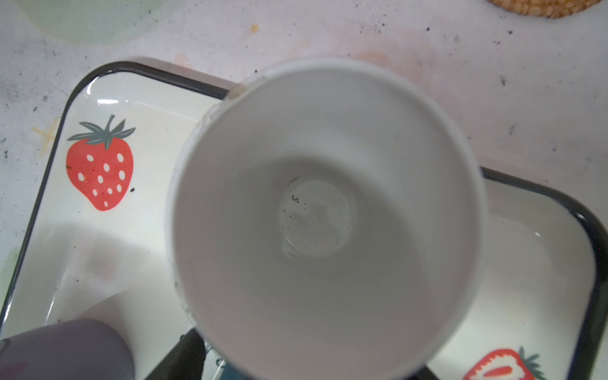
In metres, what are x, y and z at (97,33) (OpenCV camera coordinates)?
(-0.162, -0.115, 0.189)

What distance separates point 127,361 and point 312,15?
0.854 ft

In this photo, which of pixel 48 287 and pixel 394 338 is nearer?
pixel 394 338

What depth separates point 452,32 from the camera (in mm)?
176

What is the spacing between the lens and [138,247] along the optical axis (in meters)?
0.171

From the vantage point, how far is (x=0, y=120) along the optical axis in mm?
187

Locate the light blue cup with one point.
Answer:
[325, 226]

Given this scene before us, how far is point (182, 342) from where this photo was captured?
7.9cm

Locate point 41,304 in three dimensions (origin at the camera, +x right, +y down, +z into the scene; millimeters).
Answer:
(-194, 78, 166)

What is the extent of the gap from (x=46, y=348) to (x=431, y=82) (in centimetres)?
27.7

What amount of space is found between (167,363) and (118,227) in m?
0.142

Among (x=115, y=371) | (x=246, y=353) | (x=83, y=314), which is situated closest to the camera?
(x=246, y=353)

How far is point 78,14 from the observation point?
0.626 ft

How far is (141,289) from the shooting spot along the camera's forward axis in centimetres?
16.8

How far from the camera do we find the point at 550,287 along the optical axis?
0.155 meters

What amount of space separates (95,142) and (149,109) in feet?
0.157

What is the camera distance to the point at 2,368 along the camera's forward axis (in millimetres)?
106

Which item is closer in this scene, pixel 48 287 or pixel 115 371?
pixel 115 371
